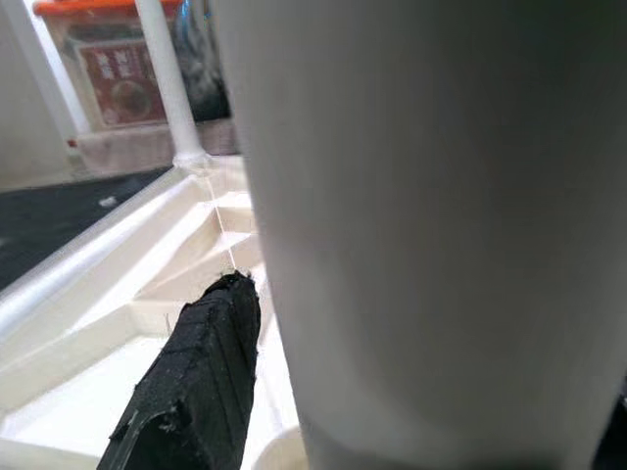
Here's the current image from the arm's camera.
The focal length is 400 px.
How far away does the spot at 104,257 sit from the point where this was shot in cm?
about 31.2 cm
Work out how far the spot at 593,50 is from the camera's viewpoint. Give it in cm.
about 5.0 cm
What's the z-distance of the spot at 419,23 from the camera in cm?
about 4.9 cm
